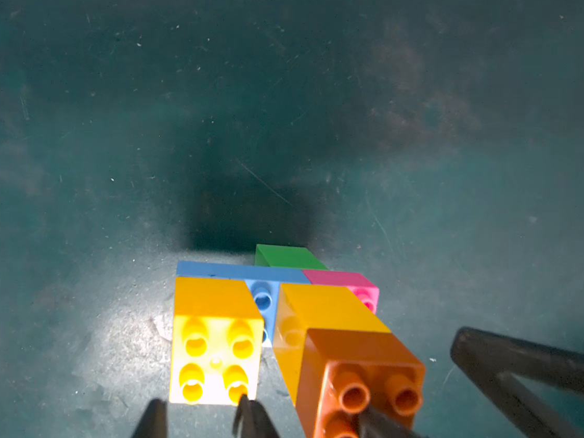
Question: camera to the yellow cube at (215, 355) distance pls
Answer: 4.7 inches.

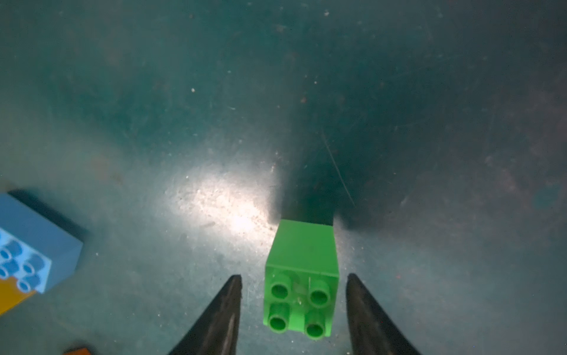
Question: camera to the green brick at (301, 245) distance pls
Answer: 3.8 inches.

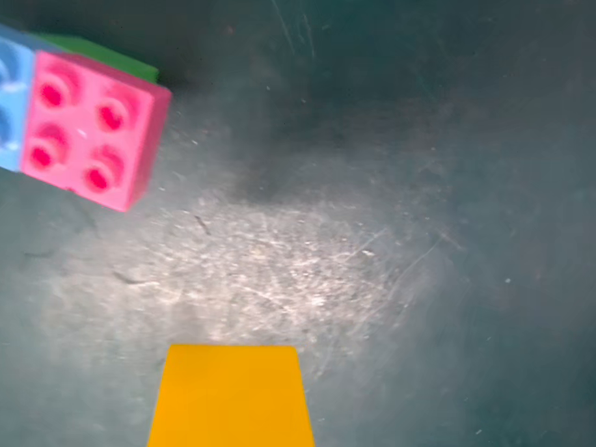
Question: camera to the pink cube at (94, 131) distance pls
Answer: 4.2 inches.

